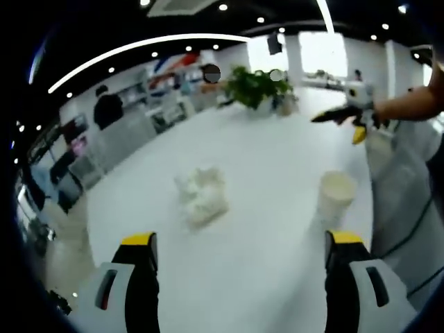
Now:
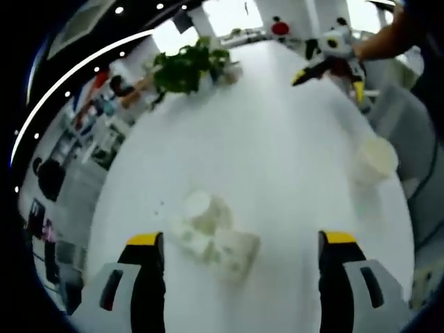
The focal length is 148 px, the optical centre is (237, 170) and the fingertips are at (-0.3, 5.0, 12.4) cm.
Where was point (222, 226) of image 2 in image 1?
[211, 185]
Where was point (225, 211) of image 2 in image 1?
[218, 181]
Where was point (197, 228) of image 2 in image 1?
[196, 181]
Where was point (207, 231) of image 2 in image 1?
[201, 185]
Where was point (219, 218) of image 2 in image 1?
[212, 182]
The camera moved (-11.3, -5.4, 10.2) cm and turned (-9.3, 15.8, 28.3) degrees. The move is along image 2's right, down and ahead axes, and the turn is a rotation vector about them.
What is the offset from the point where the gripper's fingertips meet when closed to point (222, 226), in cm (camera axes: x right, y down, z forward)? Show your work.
Same point in image 1: (211, 185)
Lens distortion: small
Corrected for the turn = (211, 185) rotated by (9.3, -15.8, -28.3) degrees = (173, 184)
Disparity in x = 173 - 222 = -49 px
Pixels from centre = 173 - 237 = -64 px
Depth = (focal length * move right - pixels from centre * move ahead) / disparity = (148 * (-11.3) - (-64) * 10.2) / (-49) = (-1672.4 - (-652.8)) / (-49) = -1019.6 / (-49) = 20.8 cm
Right of the camera: about -2.2 cm
Down from the camera: about 8.3 cm
From the fingertips = (right, down, depth) - fingertips = (-2.2, 8.3, 20.8) - (-0.3, 5.0, 12.4) = (-1.9, 3.3, 8.4) cm
Is that point where the fingertips would close? no
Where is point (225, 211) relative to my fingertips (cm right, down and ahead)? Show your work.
Same point in image 1: (218, 181)
Lens distortion: small
Corrected for the turn = (218, 181) rotated by (9.3, -15.8, -28.3) degrees = (178, 176)
Disparity in x = 178 - 225 = -47 px
Pixels from centre = 178 - 237 = -59 px
Depth = (focal length * move right - pixels from centre * move ahead) / disparity = (148 * (-11.3) - (-59) * 10.2) / (-47) = (-1672.4 - (-601.8)) / (-47) = -1070.6 / (-47) = 22.8 cm
Right of the camera: about -1.9 cm
Down from the camera: about 6.5 cm
From the fingertips = (right, down, depth) - fingertips = (-1.9, 6.5, 22.8) - (-0.3, 5.0, 12.4) = (-1.6, 1.5, 10.4) cm
Is that point where the fingertips would close? no
